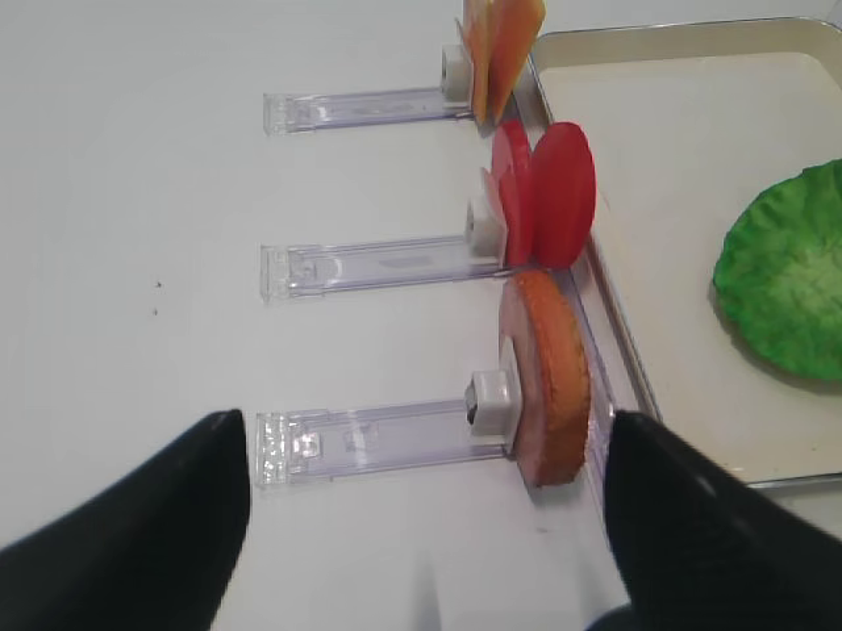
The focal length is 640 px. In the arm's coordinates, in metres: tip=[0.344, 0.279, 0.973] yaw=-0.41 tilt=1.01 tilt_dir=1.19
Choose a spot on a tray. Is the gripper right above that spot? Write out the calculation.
Tray: at (683, 171)
Where the gripper would land: (441, 627)
Error right in the image ≈ 0.169 m
Error up in the image ≈ 0.271 m
Image right, in the arm's axes = (cos(yaw), sin(yaw)) = (cos(-0.41), sin(-0.41)) = (0.917, -0.399)
Image up, in the arm's axes = (-sin(yaw), cos(yaw)) = (0.399, 0.917)
Move = error right × image right + error up × image up = 0.169 × (0.917, -0.399) + 0.271 × (0.399, 0.917) = (0.263, 0.181) m
Goal = tip + move = (0.344, 0.279) + (0.263, 0.181) = (0.607, 0.460) m
Length of the move = √(0.263² + 0.181²) = 0.319 m
Lined up (within 0.02 m)? 0.319 ≥ 0.02, so no
